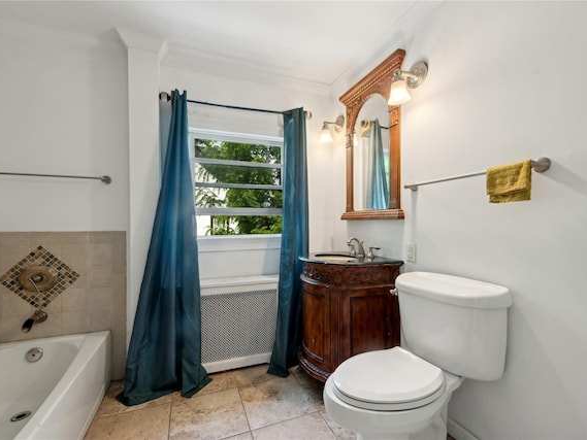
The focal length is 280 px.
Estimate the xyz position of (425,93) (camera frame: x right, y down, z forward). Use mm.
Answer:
(747, -723, 1603)

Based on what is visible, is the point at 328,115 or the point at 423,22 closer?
the point at 423,22

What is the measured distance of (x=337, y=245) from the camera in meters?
2.44

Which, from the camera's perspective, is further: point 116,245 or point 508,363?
point 116,245

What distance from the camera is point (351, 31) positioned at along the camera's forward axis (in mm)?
1793

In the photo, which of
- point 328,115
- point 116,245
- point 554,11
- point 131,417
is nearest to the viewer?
point 554,11

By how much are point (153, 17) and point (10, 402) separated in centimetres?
241

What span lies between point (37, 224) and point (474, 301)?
2483 millimetres

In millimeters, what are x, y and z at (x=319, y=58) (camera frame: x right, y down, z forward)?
(187, -1211, 2073)

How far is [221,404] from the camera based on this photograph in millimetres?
1672

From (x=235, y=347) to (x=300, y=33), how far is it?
2.24 m

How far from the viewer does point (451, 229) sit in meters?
1.45

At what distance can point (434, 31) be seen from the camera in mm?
1546

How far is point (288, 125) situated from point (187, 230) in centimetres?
113

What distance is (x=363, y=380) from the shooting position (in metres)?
1.13

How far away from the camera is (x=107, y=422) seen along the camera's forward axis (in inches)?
58.4

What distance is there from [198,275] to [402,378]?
1.33m

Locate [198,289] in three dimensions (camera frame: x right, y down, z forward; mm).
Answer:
(-649, 469, 1850)

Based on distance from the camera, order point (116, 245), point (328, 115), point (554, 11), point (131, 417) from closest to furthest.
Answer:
point (554, 11), point (131, 417), point (116, 245), point (328, 115)

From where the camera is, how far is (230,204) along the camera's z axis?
227 centimetres

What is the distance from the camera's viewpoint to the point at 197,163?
219 centimetres

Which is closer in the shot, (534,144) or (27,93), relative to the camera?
(534,144)

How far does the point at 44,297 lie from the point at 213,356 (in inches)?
46.2
